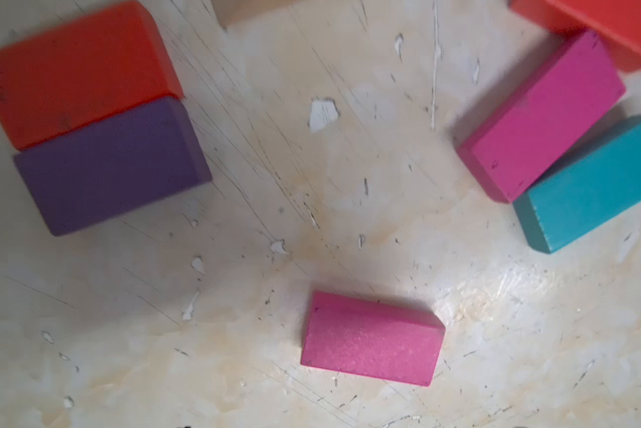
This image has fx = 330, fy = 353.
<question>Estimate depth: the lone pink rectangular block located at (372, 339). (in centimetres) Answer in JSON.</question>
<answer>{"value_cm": 14.5}</answer>
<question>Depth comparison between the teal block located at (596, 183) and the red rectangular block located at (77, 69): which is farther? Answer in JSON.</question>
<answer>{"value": "teal block"}</answer>
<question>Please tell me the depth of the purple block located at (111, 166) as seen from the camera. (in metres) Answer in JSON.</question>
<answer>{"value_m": 0.121}</answer>
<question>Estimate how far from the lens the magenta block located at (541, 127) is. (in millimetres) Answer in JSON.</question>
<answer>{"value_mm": 132}</answer>
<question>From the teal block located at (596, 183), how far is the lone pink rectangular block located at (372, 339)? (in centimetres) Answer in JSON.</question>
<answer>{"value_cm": 11.2}</answer>
